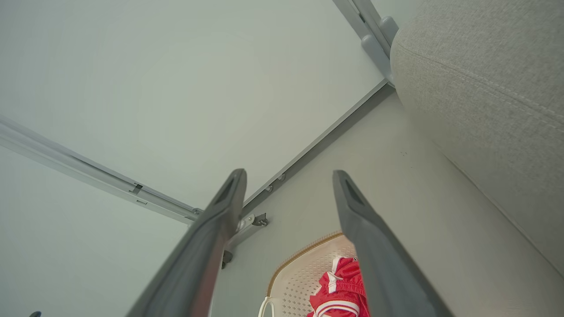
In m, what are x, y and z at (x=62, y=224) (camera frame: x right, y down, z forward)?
(-0.630, 0.193, 0.591)

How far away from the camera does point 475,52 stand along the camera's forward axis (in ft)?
0.698

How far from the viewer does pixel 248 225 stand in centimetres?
89.9

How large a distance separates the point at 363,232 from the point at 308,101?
70.9cm

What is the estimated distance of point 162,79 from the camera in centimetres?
66.0

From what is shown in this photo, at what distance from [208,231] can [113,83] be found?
801 millimetres

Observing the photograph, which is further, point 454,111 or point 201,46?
point 201,46

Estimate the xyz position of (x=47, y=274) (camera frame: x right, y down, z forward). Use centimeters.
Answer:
(-59.1, 29.6, 50.6)

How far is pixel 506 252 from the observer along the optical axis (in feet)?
1.145

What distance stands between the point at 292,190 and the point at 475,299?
25.17 inches

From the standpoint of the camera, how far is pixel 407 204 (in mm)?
523

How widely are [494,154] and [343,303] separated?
375 mm

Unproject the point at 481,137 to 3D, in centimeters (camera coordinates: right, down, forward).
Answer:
(20.7, -2.1, 21.6)

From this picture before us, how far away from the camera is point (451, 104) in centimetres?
24.7

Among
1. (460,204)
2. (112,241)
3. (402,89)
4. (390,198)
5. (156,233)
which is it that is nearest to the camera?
(402,89)

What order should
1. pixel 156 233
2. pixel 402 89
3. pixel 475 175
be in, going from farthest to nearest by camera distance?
1. pixel 156 233
2. pixel 402 89
3. pixel 475 175

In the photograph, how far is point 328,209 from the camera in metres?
0.707

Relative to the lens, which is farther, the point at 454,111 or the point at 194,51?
the point at 194,51

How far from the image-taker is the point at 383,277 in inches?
2.40

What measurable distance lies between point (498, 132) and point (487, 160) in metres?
0.043

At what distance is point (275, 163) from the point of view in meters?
0.890

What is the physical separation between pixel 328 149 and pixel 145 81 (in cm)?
68.0

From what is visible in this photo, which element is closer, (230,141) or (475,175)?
(475,175)
